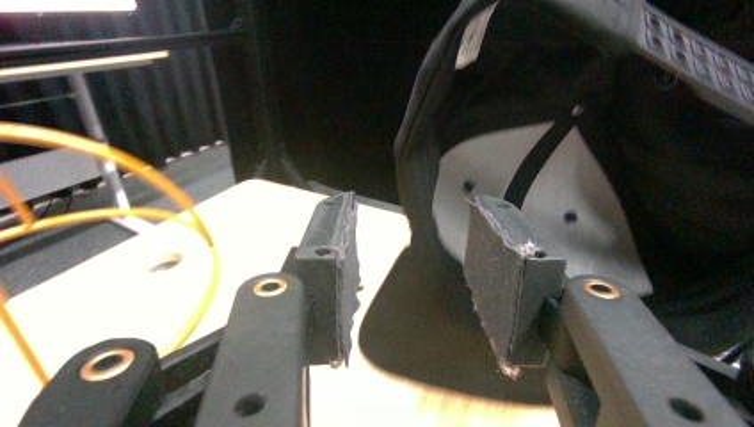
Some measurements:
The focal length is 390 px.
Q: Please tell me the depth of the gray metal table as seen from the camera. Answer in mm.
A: 1463 millimeters
